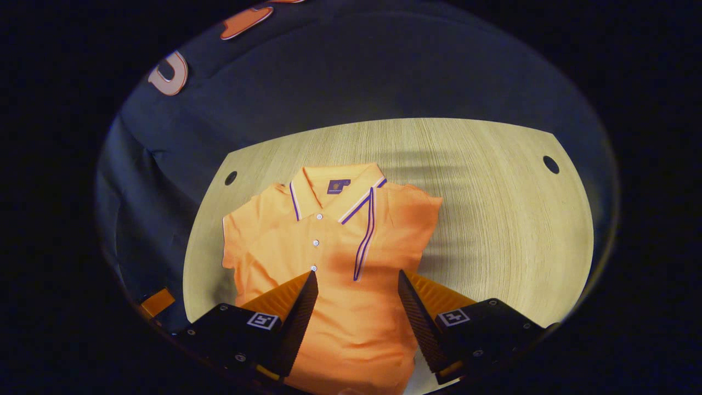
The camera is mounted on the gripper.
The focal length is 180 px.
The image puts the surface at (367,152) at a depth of 12.8 inches.
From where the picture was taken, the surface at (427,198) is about 8.8 inches away.
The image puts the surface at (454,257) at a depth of 7.6 inches.
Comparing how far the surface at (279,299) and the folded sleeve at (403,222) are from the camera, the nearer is the surface at (279,299).
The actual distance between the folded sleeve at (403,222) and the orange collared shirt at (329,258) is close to 4.6 inches.
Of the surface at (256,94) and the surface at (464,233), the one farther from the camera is the surface at (256,94).
